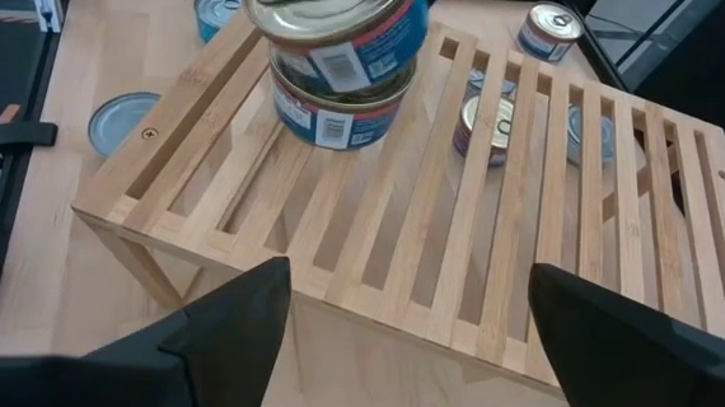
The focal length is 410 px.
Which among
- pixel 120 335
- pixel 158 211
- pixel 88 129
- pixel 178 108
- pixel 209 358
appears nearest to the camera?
pixel 209 358

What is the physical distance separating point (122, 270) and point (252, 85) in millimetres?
214

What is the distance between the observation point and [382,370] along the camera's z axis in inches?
13.91

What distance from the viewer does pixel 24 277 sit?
1.142 feet

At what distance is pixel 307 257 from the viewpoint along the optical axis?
216 millimetres

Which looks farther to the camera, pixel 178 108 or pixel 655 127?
pixel 655 127

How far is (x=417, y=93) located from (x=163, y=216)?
186 mm

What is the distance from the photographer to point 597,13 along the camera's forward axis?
220.2cm

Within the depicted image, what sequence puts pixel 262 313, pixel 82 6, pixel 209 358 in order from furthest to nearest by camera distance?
1. pixel 82 6
2. pixel 262 313
3. pixel 209 358

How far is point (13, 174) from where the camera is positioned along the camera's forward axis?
39.4 centimetres

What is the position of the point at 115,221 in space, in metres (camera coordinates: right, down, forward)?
(-0.123, 0.009, 0.207)

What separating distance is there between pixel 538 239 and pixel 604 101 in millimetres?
168

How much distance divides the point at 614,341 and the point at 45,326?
402mm

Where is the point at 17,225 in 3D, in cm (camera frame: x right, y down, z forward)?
(-30.5, 2.0, 37.0)

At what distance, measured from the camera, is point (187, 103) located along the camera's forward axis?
0.840 feet

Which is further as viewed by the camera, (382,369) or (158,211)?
(382,369)

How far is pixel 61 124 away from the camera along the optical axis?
429mm

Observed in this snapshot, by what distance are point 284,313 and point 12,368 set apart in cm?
6.8

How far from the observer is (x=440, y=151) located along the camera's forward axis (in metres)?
0.27

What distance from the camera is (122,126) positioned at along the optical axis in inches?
15.98

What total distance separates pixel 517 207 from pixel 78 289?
0.36 metres

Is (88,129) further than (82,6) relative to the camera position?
No

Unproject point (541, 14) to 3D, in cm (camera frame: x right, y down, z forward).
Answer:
(27.1, -28.6, 60.7)
